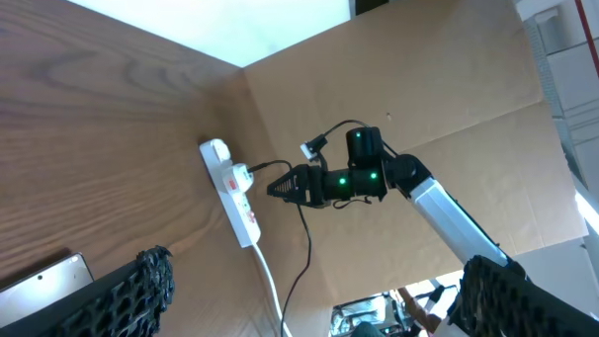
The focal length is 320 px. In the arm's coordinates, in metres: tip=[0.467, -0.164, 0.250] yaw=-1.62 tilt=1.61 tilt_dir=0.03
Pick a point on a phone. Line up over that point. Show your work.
Phone: at (60, 279)
Where the gripper would land: left of the image
Gap right in the image: about 0.023 m
Gap up in the image: about 0.134 m
Image right, in the arm's axes = (cos(yaw), sin(yaw)) = (cos(-1.62), sin(-1.62)) = (-0.049, -0.999)
Image up, in the arm's axes = (-sin(yaw), cos(yaw)) = (0.999, -0.049)
Move = gap right * image right + gap up * image up = 0.023 * (-0.049, -0.999) + 0.134 * (0.999, -0.049) = (0.133, -0.030) m
New position = tip + move = (0.467, -0.164) + (0.133, -0.030) = (0.600, -0.194) m
Distance to move = sqrt(0.133^2 + (-0.030)^2) = 0.136 m
Lined up before the move (within 0.02 m)? 0.136 >= 0.02, so no
